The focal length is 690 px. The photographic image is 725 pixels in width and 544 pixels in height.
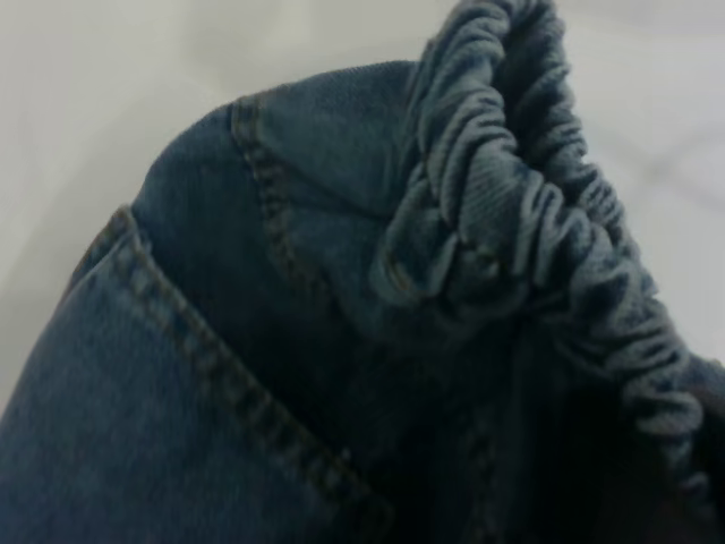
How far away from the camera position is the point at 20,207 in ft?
0.797

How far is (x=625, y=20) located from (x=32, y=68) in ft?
0.743

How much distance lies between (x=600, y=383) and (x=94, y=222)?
0.189 meters

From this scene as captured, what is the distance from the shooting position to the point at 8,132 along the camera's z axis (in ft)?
0.823

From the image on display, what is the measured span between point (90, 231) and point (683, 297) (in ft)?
0.676

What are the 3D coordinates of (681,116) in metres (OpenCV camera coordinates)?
(0.117, -0.061, 0.263)

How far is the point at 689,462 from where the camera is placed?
10.0 cm

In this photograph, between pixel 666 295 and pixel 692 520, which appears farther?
pixel 666 295

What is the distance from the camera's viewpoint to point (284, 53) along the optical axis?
264 millimetres

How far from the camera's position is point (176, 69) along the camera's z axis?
26.0cm

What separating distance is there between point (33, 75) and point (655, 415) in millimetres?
246

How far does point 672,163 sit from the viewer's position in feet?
0.843

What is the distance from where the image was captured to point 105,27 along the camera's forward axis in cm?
26.5

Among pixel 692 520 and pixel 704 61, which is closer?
pixel 692 520

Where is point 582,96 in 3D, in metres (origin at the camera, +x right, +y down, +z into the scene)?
(0.080, -0.069, 0.263)

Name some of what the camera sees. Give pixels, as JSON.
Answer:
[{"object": "stitched pocket", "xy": [147, 430]}, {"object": "ruffled waistband", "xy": [510, 194]}]

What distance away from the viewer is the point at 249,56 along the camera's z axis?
0.863 feet
